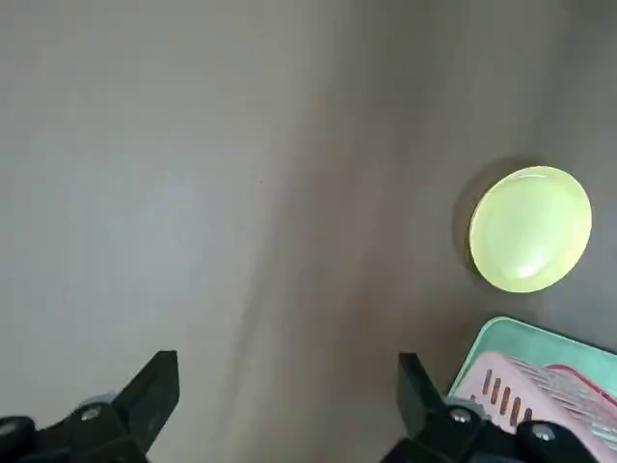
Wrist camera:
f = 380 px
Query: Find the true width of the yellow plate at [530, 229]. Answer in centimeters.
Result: 18.8
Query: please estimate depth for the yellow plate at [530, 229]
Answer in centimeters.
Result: 54.8
